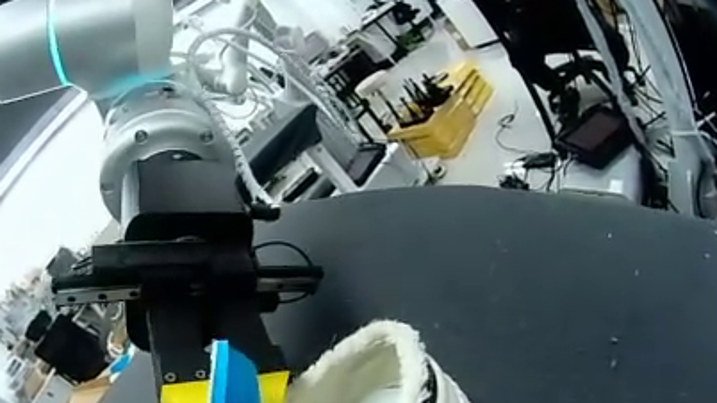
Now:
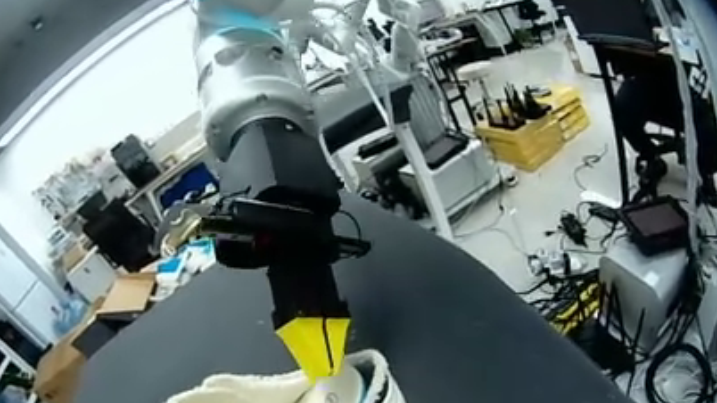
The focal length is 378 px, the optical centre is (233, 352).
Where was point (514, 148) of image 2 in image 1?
[431, 140]
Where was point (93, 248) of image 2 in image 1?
[51, 371]
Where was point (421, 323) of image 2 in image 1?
[425, 282]
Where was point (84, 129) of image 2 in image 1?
[18, 251]
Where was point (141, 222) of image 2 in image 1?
[91, 332]
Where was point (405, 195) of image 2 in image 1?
hidden
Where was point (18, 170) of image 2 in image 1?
out of view
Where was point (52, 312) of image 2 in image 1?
out of view
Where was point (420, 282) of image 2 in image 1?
[397, 240]
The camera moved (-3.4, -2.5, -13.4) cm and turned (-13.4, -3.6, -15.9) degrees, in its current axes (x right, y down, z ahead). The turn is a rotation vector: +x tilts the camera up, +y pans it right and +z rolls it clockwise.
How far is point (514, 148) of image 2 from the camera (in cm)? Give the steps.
Same point in image 1: (431, 140)
Lens distortion: too large to triangulate
Estimated depth ≈ 137.7 cm
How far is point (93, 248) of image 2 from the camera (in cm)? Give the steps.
Same point in image 1: (51, 371)
Lens distortion: too large to triangulate
Estimated depth ≈ 382.4 cm
